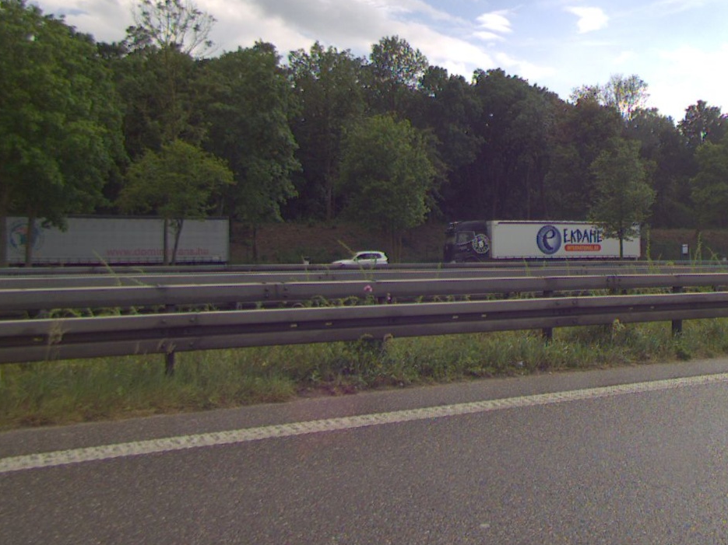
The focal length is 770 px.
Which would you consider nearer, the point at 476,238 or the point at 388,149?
the point at 388,149

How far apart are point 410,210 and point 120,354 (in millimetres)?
33924

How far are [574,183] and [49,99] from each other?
1766 inches

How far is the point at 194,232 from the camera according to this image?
53.1 meters

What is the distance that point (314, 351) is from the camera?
25.2ft

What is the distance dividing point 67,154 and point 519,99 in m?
49.4

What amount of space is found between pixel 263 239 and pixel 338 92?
49.1 ft

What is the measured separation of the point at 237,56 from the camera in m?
69.5

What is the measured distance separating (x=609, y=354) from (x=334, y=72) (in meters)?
71.1

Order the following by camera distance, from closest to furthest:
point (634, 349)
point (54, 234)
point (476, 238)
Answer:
point (634, 349) → point (54, 234) → point (476, 238)

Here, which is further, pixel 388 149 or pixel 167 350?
pixel 388 149

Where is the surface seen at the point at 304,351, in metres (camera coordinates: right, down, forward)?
(-0.55, 0.73, 7.73)

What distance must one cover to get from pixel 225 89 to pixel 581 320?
186 feet

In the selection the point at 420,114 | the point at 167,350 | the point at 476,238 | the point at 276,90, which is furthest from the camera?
the point at 420,114

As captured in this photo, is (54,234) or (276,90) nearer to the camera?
(54,234)

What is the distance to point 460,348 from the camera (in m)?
7.84

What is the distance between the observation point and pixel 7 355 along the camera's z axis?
248 inches

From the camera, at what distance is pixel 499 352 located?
7705mm

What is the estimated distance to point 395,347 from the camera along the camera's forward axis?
783cm

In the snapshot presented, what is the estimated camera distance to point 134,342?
662 cm

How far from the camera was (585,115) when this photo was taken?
67.6 meters

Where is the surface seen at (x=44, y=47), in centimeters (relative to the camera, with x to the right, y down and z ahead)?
(-1276, -884, 3320)

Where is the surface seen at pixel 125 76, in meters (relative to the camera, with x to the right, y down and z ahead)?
(-18.48, -14.93, 63.52)
